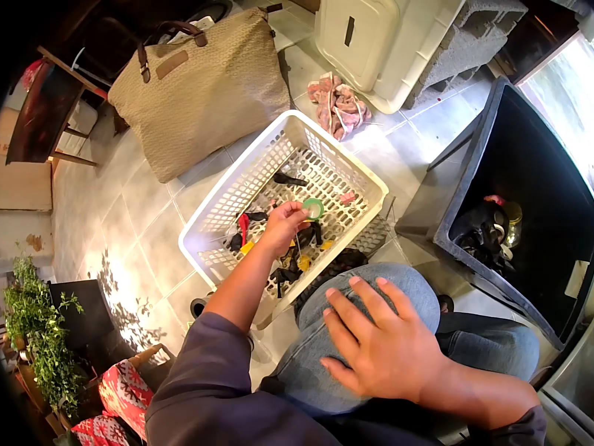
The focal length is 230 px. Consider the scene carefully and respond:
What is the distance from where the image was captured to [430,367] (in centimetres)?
17.2

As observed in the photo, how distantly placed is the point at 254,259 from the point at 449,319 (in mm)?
494

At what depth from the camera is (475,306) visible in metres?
0.55

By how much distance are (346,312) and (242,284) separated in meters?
0.24

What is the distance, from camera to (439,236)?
0.24m

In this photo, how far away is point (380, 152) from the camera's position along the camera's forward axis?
2.209 feet

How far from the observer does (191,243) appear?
606 millimetres

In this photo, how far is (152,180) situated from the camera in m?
0.88

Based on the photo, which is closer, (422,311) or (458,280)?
(422,311)

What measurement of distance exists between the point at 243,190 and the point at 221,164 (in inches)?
9.50

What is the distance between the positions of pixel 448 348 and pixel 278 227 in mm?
421

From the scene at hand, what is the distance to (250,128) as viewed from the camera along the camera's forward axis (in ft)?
2.22

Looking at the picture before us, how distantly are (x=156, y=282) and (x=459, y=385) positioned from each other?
1086 millimetres

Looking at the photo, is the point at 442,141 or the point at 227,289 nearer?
the point at 227,289

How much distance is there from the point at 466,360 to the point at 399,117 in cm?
73.5

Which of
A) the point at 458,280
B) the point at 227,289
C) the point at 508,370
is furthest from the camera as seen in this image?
the point at 458,280

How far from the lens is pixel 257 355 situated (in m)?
0.74

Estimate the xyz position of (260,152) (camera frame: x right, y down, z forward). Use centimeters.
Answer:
(-9.6, -18.2, 57.1)

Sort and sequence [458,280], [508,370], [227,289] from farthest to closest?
[458,280] → [227,289] → [508,370]

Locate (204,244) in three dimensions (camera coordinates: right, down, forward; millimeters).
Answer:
(-284, 64, 660)

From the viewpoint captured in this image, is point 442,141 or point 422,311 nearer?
point 422,311

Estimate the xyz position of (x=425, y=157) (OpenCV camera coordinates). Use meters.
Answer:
(0.418, -0.226, 0.648)

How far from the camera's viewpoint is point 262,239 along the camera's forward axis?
0.48 meters
